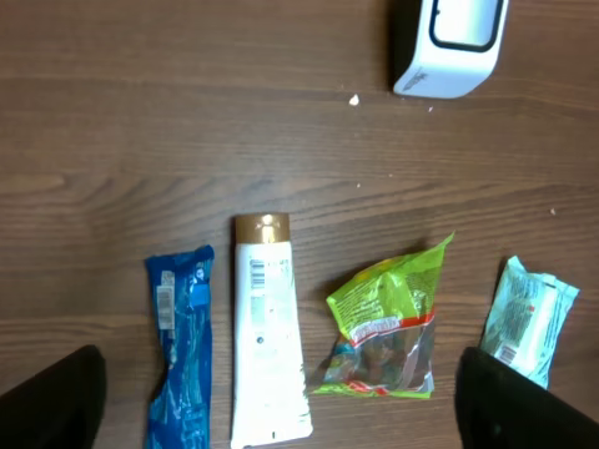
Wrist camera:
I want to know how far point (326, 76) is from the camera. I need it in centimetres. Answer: Approx. 42.1 centimetres.
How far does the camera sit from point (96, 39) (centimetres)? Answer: Approx. 36.2 centimetres.
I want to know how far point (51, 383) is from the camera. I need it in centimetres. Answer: Approx. 7.3 centimetres.
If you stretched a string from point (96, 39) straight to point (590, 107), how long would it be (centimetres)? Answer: Approx. 56.5 centimetres.
